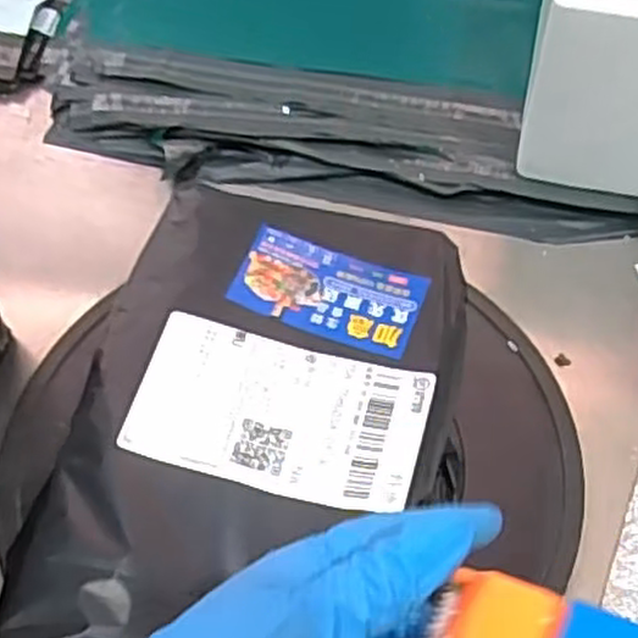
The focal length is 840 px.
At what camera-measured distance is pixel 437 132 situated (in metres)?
0.736

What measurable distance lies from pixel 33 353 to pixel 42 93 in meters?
0.265

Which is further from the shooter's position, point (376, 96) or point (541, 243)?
point (376, 96)

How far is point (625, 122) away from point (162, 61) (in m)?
0.392

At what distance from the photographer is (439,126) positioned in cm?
74.1

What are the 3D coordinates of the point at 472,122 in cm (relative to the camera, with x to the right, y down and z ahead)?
(13.2, -16.1, 74.2)

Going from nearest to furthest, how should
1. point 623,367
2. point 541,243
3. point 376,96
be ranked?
point 623,367 < point 541,243 < point 376,96

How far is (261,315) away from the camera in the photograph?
0.412 m

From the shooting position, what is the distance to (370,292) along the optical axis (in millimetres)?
423

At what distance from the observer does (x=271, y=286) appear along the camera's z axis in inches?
16.60

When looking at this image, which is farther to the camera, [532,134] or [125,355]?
[532,134]

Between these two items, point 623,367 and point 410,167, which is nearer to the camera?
point 623,367

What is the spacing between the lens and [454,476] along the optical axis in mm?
519

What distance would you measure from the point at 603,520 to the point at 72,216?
19.22 inches

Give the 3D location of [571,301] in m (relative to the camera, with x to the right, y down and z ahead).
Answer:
(0.199, -0.011, 0.661)

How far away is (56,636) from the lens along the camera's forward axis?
320 millimetres

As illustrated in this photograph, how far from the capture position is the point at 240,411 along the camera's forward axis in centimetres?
38.1

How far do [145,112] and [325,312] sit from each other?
16.09 inches

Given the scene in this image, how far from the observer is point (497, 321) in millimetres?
625

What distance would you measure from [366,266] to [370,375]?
6.4 centimetres

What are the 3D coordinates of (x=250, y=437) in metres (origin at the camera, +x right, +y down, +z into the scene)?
(-0.030, 0.054, 0.373)

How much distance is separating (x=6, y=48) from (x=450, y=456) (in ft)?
1.846

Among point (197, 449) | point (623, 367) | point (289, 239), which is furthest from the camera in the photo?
point (623, 367)
